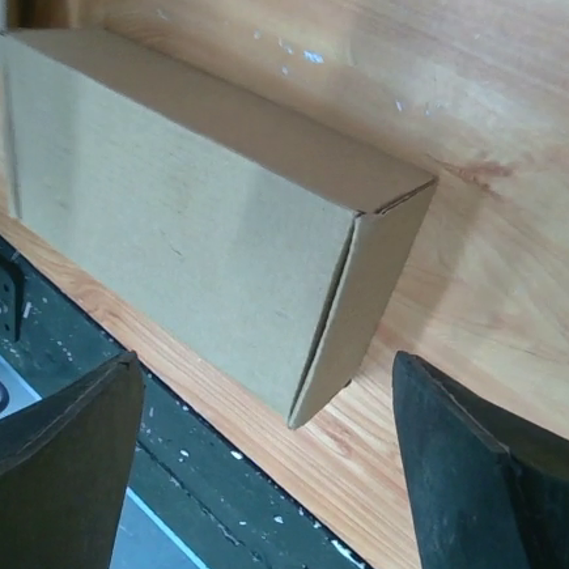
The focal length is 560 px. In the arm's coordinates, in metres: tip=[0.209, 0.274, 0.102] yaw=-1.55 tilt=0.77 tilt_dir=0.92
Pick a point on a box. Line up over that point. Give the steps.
Box: pixel (238, 216)
Going straight down, the gripper lands at: (328, 310)
Offset right in the picture ≈ -0.034 m
Offset up in the picture ≈ 0.026 m
Picture right, in the arm's axes = (cos(yaw), sin(yaw)) = (cos(-1.55), sin(-1.55)) = (0.021, -1.000)
Picture up, in the arm's axes = (-sin(yaw), cos(yaw)) = (1.000, 0.021)
Move = offset right · picture right + offset up · picture up = -0.034 · (0.021, -1.000) + 0.026 · (1.000, 0.021) = (0.025, 0.035) m
Target = tip + move = (0.209, 0.274) + (0.025, 0.035) = (0.234, 0.309) m
Distance to move = √(0.025² + 0.035²) = 0.043 m
Lined up before the move (within 0.02 m)? 0.043 ≥ 0.02, so no
